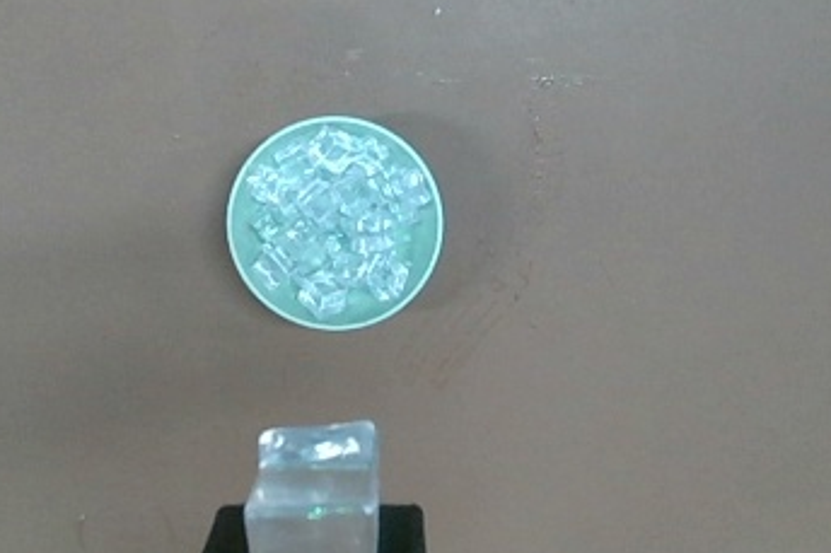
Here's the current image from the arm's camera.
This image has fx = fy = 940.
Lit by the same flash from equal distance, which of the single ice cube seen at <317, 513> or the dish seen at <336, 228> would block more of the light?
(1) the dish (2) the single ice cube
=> 1
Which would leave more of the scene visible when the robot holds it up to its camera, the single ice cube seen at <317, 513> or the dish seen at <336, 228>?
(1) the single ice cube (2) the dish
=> 1
